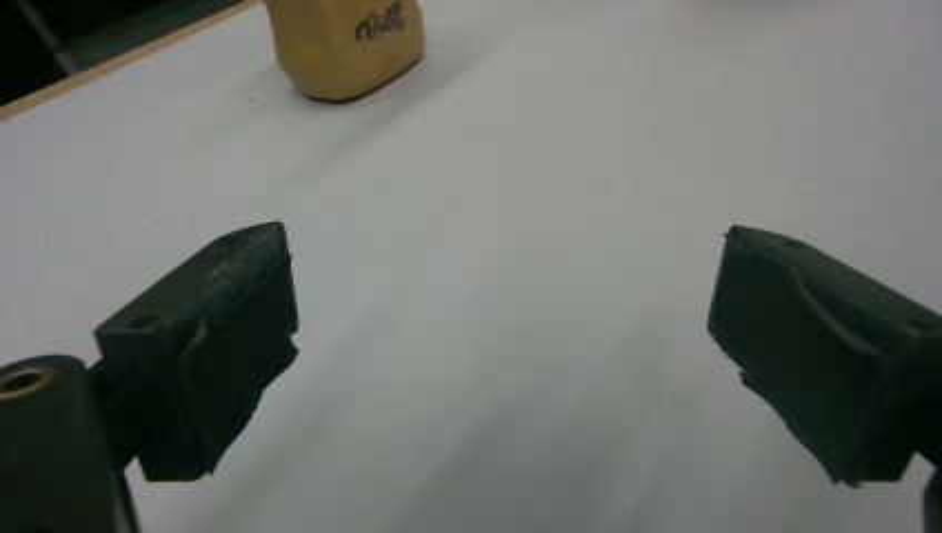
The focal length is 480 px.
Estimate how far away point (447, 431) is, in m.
0.129
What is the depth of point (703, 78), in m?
0.230
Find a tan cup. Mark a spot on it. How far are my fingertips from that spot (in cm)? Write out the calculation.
Where the fingertips would meet: pixel (492, 245), depth ≈ 10.8 cm
Tan cup: pixel (345, 43), depth ≈ 23.8 cm
Ahead = object depth - fingertip depth = 23.8 - 10.8 = 13.0 cm
Right of the fingertips ≈ -6.7 cm
Down from the fingertips ≈ -10.6 cm
Distance = √(ahead² + right² + down²) = √(13.0² + (-6.7)² + (-10.6)²) = 18.1 cm
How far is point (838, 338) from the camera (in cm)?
6.7
